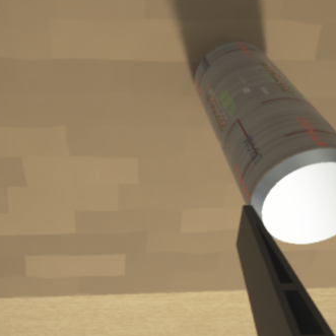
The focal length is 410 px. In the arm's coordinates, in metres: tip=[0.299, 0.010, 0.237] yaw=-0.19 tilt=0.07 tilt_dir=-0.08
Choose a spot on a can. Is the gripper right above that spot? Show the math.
Can: at (280, 146)
Going straight down, the gripper lands at: (102, 28)
Offset right in the image ≈ 0.075 m
Offset up in the image ≈ -0.013 m
Image right, in the arm's axes = (cos(yaw), sin(yaw)) = (cos(-0.19), sin(-0.19)) = (0.982, -0.189)
Image up, in the arm's axes = (-sin(yaw), cos(yaw)) = (0.189, 0.982)
Move = offset right × image right + offset up × image up = 0.075 × (0.982, -0.189) + (-0.013) × (0.189, 0.982) = (0.071, -0.027) m
Target = tip + move = (0.299, 0.010) + (0.071, -0.027) = (0.370, -0.017) m
Length of the move = √(0.071² + (-0.027)²) = 0.076 m
Lined up (within 0.02 m)? 0.076 ≥ 0.02, so no
